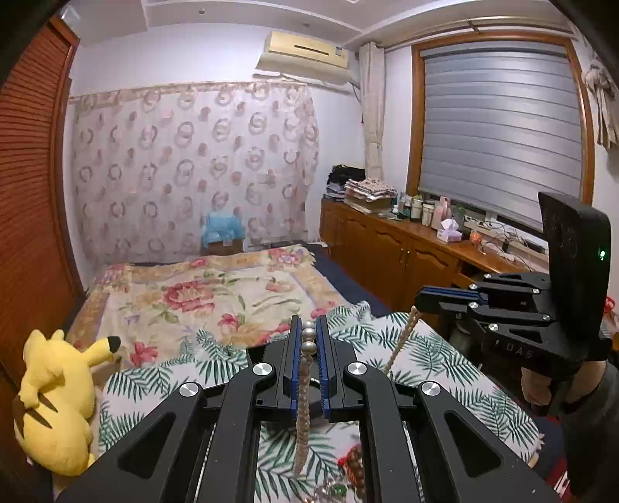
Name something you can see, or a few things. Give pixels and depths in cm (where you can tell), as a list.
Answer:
- wooden sideboard (406,252): 148.8 cm
- white pearl necklace (304,406)
- yellow plush toy (53,398)
- leaf-print tablecloth (444,371): 37.8 cm
- floral bed (217,293): 108.3 cm
- black box (344,354): 8.9 cm

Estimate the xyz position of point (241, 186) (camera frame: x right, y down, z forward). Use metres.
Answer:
(-0.596, -0.676, 1.958)

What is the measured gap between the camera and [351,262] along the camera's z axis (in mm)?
2064

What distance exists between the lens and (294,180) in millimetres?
2114

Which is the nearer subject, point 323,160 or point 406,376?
point 406,376

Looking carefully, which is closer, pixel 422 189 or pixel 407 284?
pixel 407 284

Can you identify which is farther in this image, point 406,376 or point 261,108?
point 261,108

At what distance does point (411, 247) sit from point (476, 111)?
1.20 m

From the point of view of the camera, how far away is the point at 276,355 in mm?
89

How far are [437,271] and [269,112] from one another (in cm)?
184.0

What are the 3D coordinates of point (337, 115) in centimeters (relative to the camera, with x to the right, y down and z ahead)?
(27.9, -146.9, 203.8)

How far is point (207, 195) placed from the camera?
1.85m

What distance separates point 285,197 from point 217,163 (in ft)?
2.29

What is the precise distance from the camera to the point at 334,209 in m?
2.19

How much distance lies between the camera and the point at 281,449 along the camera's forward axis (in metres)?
0.25

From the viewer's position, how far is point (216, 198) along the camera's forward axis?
1.90 metres

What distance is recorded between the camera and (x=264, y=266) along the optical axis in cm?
138.2

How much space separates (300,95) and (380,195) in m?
1.20
